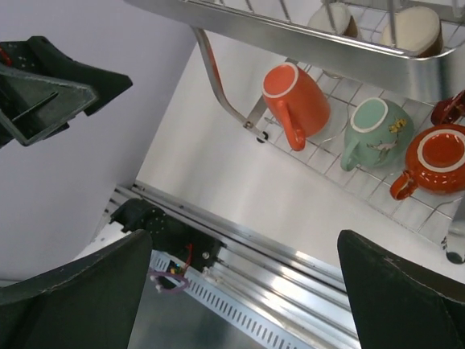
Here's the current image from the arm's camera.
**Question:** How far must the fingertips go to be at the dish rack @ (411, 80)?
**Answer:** About 99 mm.

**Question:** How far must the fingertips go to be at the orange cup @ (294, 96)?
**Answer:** About 327 mm.

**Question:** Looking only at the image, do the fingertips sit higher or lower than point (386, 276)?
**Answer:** Higher.

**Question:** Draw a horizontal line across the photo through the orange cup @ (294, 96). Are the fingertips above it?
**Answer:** No.

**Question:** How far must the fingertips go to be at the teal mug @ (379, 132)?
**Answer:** About 307 mm.

